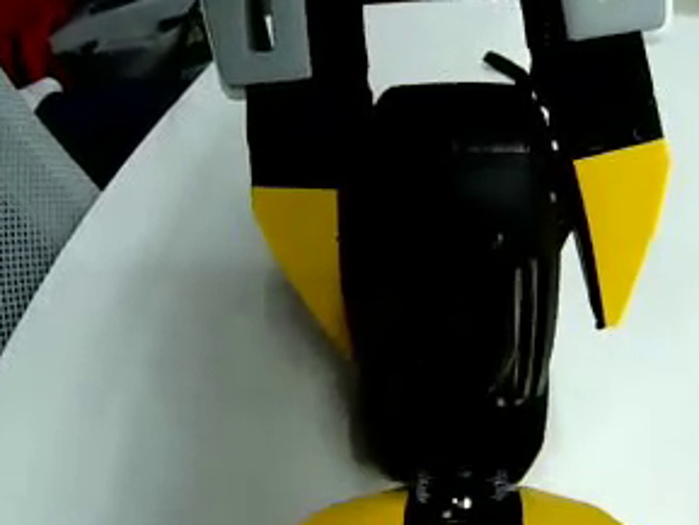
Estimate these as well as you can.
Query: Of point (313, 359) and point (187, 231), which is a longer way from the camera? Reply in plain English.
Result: That's point (187, 231).
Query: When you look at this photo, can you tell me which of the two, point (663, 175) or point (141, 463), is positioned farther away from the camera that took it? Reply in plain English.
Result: The farther one is point (141, 463).
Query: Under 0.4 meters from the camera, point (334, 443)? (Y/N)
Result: Y
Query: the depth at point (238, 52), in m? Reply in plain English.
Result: The depth is 0.105 meters.
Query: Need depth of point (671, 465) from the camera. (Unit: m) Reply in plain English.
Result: Looks like 0.117 meters.
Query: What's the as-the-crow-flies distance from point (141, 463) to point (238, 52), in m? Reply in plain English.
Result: It's about 0.128 meters.
